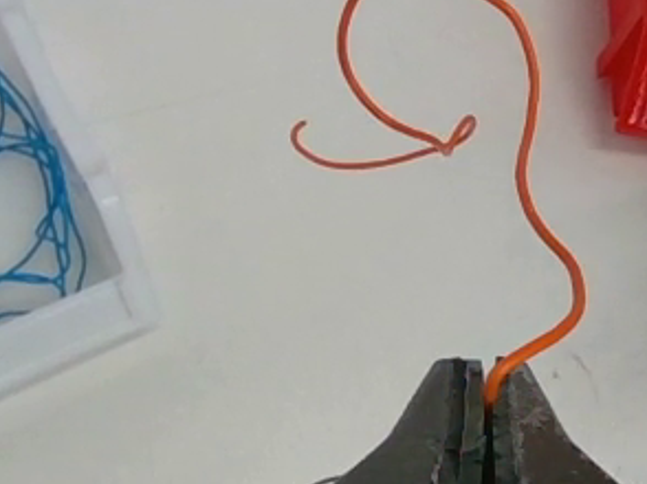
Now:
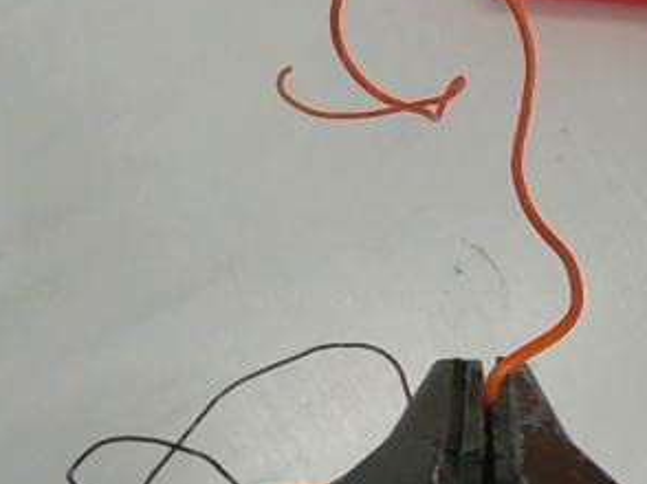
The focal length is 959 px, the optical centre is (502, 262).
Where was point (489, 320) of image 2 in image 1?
[581, 422]
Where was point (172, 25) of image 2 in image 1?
[324, 142]
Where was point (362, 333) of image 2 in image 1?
hidden
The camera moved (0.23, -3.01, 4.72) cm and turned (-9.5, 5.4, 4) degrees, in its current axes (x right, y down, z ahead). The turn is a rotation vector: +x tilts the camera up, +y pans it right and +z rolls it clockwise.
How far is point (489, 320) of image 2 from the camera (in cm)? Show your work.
In image 1: (581, 422)
Lens distortion: small
With the camera's turn undone = (581, 422) rotated by (9.5, -5.4, -4) degrees = (495, 259)
Shift in y = 259 − 320 = -61 px
Pixels from centre = 259 − 262 = -3 px
Depth = (focal length × move down − pixels from centre × move ahead) / shift = (959 × (-3.01) − (-3) × 4.72) / (-61) = (-2886.59 − (-14.16)) / (-61) = -2872.43 / (-61) = 47.1 cm
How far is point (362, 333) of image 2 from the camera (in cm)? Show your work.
In image 1: hidden, so can't triangulate
Depth ≈ 45.2 cm
